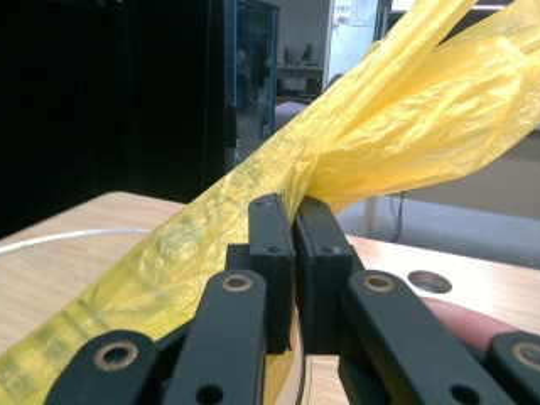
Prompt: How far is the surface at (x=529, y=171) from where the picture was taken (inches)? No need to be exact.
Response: Roughly 55 inches.

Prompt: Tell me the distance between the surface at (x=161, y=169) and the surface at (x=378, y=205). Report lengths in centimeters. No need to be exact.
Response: Roughly 106 centimeters.

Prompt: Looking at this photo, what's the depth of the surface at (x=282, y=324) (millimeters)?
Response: Roughly 79 millimeters.

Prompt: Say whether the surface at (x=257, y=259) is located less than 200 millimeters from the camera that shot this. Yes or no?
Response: Yes.

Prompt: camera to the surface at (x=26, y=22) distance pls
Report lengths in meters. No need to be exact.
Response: Roughly 1.11 meters.

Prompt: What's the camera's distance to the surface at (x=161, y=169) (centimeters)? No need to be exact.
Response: Roughly 152 centimeters.

